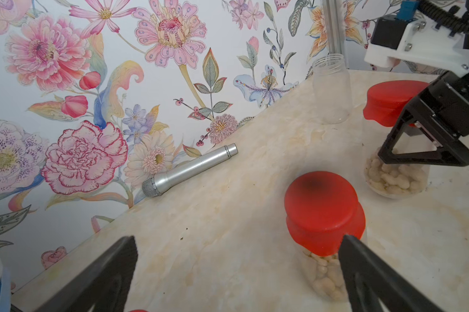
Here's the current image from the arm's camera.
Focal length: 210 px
Q: Which way should I slide the picture under the crop box to centre the jar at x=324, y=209, right or left?
A: left
Q: If I tell someone standing where the camera is to look left of the silver microphone to find the jar, is that correct advice?
A: no
Q: Suppose someone pokes the red lid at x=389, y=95 so it slides right in the picture; does it go away from the centre or toward the centre of the frame?
A: away from the centre
Q: If the robot must leave behind whichever item appears nearer the top of the photo, which of the red lid or the jar does it take?
A: the jar
Q: If this image were shown on a transparent display and viewed from its back, is the silver microphone to the left or right of the red lid?
A: right
Q: Is the sign of range_to(the silver microphone) minus range_to(the red lid) negative or positive?
A: positive
